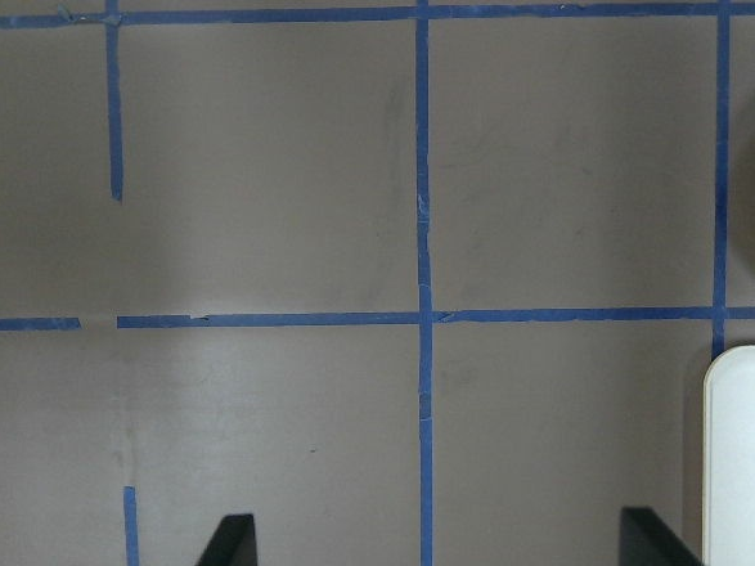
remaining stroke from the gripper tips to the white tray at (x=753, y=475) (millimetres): 319
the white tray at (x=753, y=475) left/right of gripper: right
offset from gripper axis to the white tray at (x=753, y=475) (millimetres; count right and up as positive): (285, -115)
